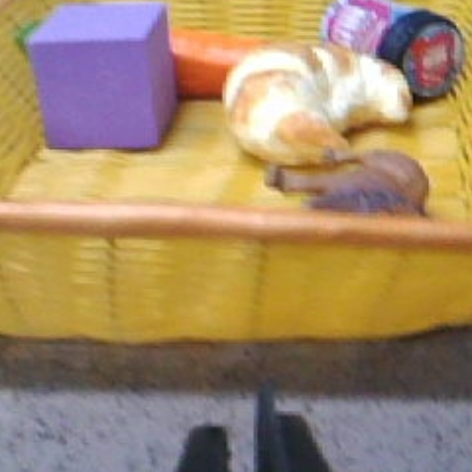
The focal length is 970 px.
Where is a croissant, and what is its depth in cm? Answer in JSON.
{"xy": [292, 95], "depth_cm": 45.4}
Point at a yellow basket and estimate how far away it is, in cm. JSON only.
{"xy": [73, 225], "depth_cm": 27.5}
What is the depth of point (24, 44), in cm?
53.2
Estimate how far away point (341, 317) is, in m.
0.305
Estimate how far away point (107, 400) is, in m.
0.315
